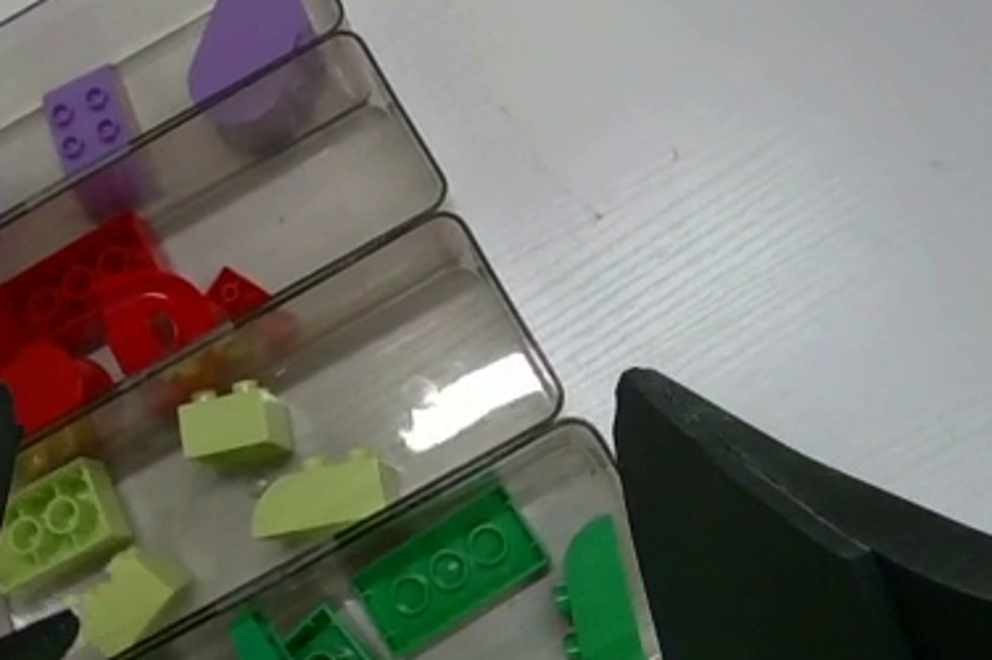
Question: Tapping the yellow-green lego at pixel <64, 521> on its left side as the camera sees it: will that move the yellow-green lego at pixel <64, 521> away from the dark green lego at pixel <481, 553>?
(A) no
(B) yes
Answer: A

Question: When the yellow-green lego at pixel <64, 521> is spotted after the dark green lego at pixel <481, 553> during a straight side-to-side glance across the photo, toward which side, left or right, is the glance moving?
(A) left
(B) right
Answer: A

